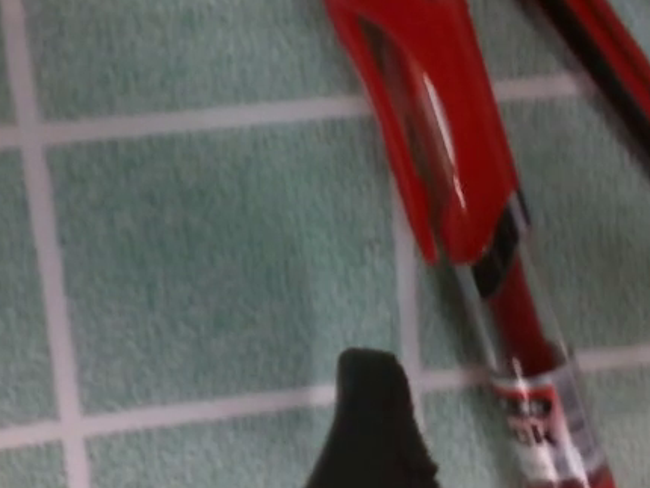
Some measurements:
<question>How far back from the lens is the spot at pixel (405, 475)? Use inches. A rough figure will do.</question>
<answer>3</answer>
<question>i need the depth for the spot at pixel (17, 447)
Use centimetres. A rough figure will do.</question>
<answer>12</answer>
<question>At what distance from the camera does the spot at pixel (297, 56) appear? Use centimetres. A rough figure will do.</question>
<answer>12</answer>
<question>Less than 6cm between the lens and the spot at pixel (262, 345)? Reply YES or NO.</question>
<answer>NO</answer>
